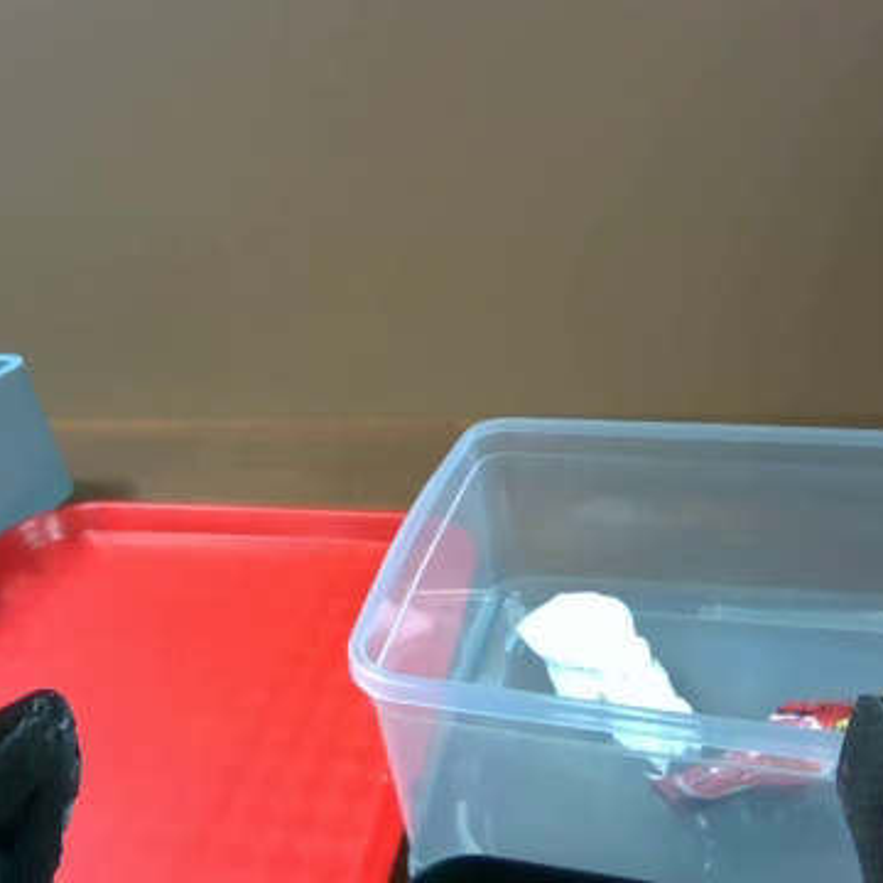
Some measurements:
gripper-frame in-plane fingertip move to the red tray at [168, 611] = left by 159 millimeters / down by 192 millimeters
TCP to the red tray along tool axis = 279 millimeters
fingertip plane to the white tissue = 202 millimeters
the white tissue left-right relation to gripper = right
